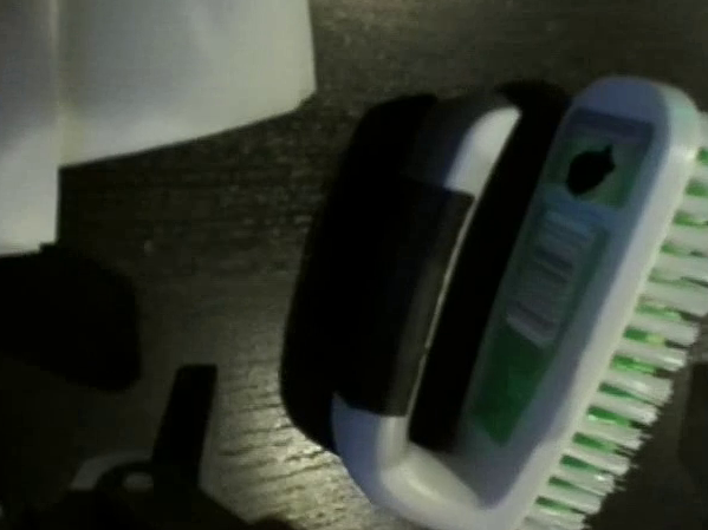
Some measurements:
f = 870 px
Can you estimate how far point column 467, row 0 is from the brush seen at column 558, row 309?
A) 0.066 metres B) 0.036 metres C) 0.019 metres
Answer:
A)
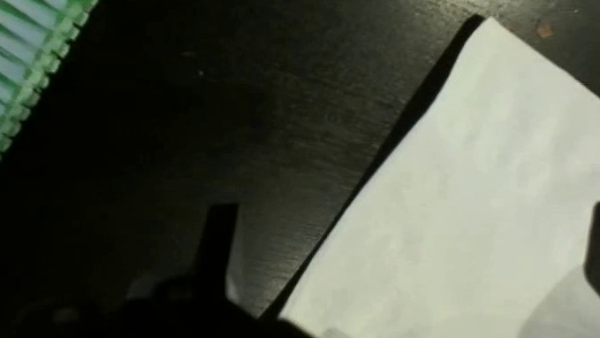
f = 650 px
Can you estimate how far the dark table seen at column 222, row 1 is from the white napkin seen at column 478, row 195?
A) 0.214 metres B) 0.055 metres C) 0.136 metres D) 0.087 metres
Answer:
C)
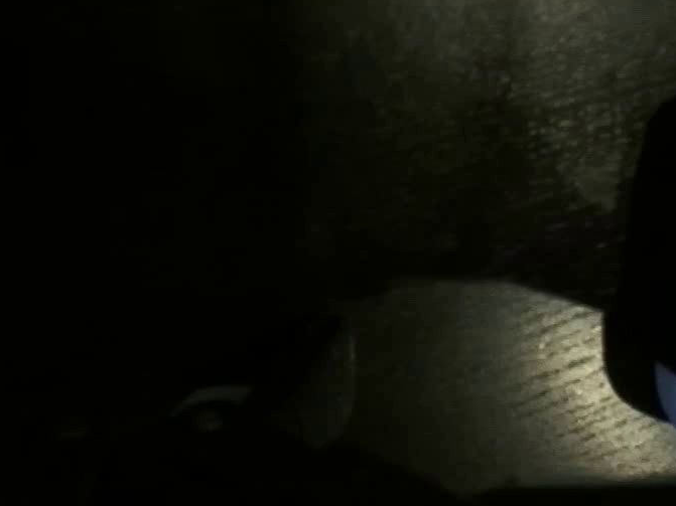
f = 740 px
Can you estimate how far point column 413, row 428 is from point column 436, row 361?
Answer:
0.016 metres
